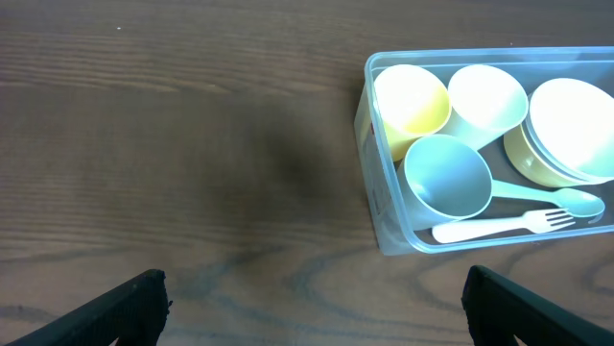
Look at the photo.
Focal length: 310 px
Query: Is the yellow cup near 414,106 within 2 inches of the gripper's line of approach?
Result: No
Query: Determine the axial distance between the fingertips and the container near 535,65. [inches] Just the number.
Result: 10.6
Query: How far ahead, along the approach direction, is the yellow bowl near 530,163 from the gripper fingers (inches)? Just the number.
Result: 9.0
Query: How far must the arm move sideways so the gripper is aligned with the container near 535,65 (inches)? Just the number. Count right as positive.
Result: +9.3
